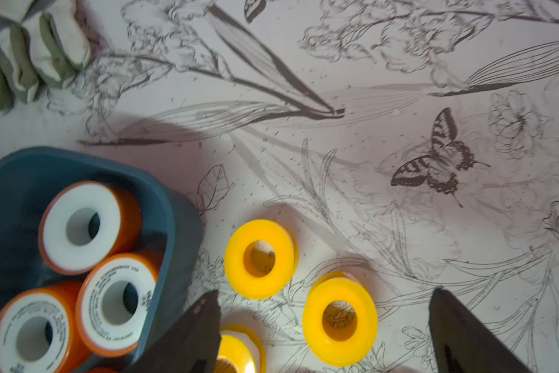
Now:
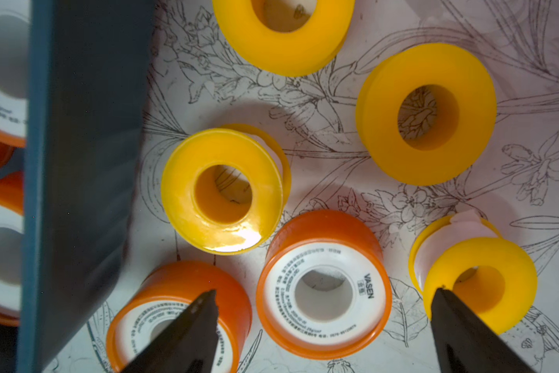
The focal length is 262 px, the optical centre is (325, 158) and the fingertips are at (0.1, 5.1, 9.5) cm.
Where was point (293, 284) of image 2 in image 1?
out of view
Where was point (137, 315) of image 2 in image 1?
out of view
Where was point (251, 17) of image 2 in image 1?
[243, 271]
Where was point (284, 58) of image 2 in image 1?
[260, 290]
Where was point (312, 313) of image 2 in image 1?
out of view
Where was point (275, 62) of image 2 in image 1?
[255, 293]
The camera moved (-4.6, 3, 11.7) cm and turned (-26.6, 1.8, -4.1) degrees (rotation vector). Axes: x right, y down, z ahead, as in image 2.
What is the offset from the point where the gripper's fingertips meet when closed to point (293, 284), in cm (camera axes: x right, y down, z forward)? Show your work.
Match in image 1: out of view, so can't triangulate
Depth: about 12.7 cm
Right of the camera: about -1.5 cm
Down from the camera: about 5.7 cm
Offset = (right, down, depth) - fingertips = (-1.5, 5.7, 12.7) - (0.1, 5.1, 9.5) = (-1.6, 0.6, 3.2) cm
Between the fingers? no
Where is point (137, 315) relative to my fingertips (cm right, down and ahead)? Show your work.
Match in image 1: out of view, so can't triangulate
Depth: about 13.3 cm
Right of the camera: about -9.5 cm
Down from the camera: about 7.4 cm
Offset = (right, down, depth) - fingertips = (-9.5, 7.4, 13.3) - (0.1, 5.1, 9.5) = (-9.6, 2.3, 3.8) cm
Between the fingers? no
